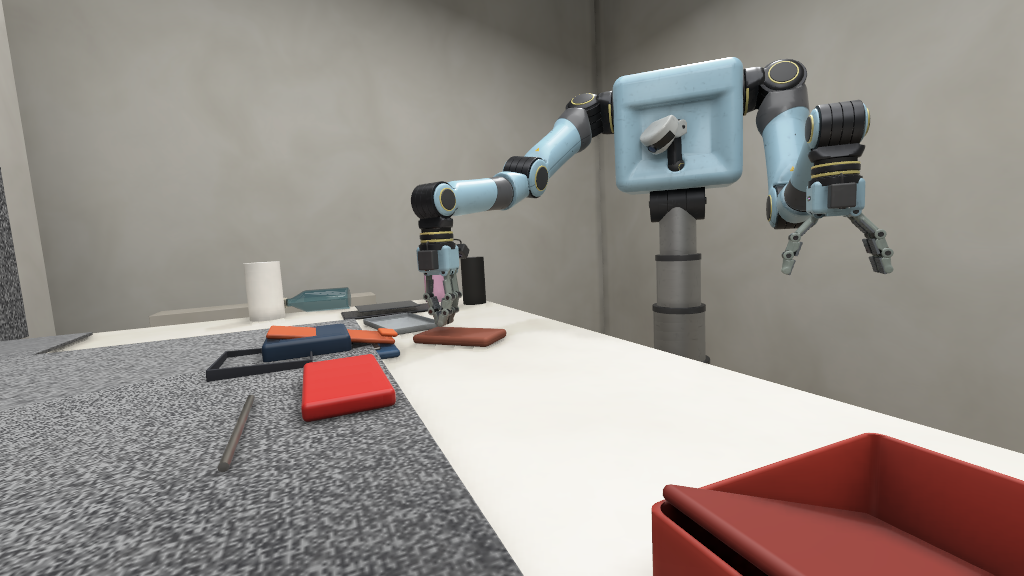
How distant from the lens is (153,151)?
6.480 ft

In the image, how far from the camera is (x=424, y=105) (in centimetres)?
243.1

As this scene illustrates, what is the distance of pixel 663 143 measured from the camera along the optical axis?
1125 millimetres

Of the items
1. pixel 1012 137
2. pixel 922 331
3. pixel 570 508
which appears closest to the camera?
pixel 570 508

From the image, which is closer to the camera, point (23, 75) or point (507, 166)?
point (507, 166)

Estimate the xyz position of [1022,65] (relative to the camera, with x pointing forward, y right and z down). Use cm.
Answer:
(118.4, 133.4, -58.2)

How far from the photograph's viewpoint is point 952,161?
132.9 centimetres

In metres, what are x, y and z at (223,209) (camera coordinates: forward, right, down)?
(2.096, -1.335, -0.363)

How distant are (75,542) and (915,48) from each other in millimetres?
2061

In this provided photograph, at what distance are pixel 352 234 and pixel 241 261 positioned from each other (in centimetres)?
51.8

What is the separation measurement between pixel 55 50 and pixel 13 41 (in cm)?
12.4

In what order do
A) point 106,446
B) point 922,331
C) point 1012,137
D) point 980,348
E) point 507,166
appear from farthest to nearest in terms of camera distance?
1. point 922,331
2. point 980,348
3. point 1012,137
4. point 507,166
5. point 106,446

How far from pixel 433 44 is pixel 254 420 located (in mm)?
2444

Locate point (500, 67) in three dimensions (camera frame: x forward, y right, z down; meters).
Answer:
(2.587, -0.066, -1.259)

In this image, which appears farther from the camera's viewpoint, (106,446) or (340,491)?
(106,446)

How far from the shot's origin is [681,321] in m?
1.23

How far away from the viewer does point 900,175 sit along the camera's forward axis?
1.45m

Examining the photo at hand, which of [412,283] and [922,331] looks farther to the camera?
[412,283]

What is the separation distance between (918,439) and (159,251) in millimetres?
2524

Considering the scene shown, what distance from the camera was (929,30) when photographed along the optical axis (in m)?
1.35

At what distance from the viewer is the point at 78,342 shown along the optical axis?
106.7 centimetres

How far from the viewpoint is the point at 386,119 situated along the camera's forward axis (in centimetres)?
235.7

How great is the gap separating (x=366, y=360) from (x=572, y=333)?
1.375 feet
